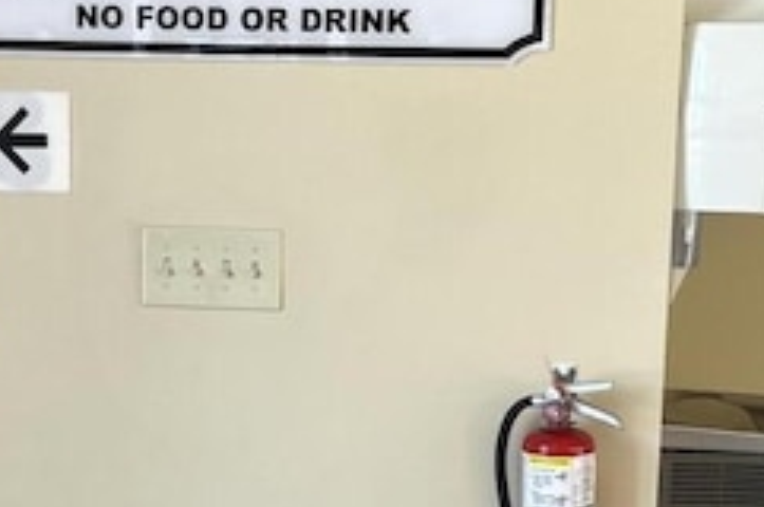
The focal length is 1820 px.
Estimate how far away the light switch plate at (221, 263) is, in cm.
272.3
